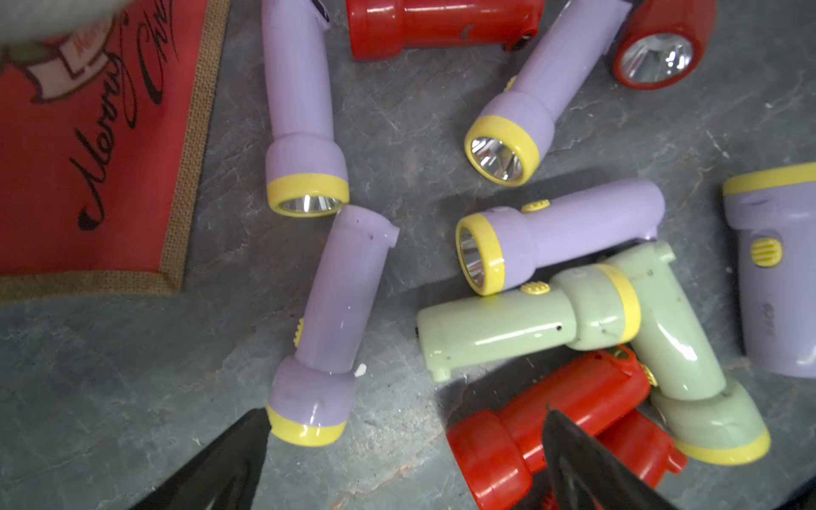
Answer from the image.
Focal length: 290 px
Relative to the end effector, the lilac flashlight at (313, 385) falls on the left.
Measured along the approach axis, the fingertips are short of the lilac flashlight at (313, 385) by 43 mm.
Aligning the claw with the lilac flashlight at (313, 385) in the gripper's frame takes 48 mm left and 35 mm down.
